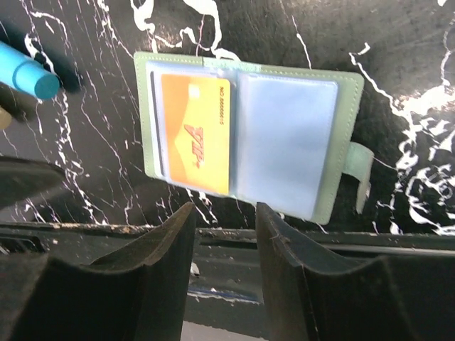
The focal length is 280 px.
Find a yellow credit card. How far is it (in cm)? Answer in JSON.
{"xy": [196, 101], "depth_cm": 19.1}
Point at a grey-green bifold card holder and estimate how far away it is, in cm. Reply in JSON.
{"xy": [293, 115], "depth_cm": 16.8}
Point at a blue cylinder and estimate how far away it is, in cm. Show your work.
Pixel: (23, 74)
Opposite edges: (16, 88), (32, 59)
Size in the image = √((32 - 16)² + (88 - 59)²) = 33 px
True size ≈ 2.9 cm
Depth = focal length · true size / size in the image = 280 · 2.9 / 33 = 24.6 cm
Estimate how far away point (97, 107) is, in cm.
24.9
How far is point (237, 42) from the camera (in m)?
0.176
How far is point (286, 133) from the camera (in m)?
0.175
